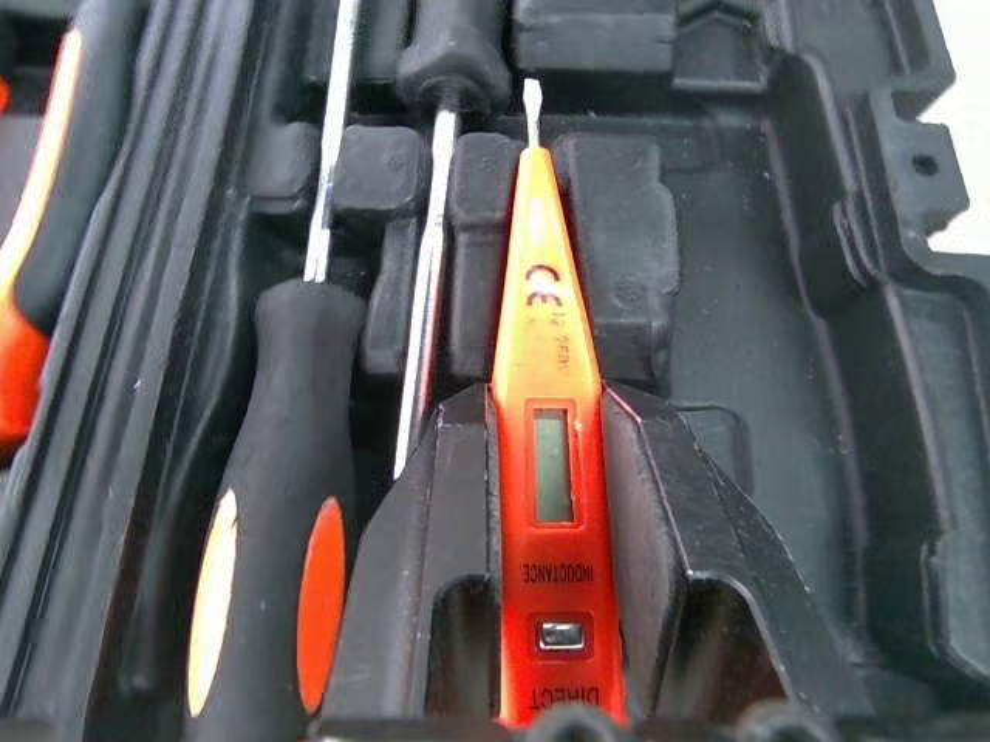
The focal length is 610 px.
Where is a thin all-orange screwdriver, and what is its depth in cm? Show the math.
Location: (545, 308)
Endpoints: (493, 403), (598, 400)
Size in pixels = √((598 − 493)² + (403 − 400)²) = 105 px
Actual size ≈ 1.6 cm
Depth = focal length × actual size / size in pixels = 610 × 1.6 / 105 = 9.3 cm
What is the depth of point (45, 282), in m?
0.107
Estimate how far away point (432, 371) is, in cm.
11.0
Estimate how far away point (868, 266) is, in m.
0.110
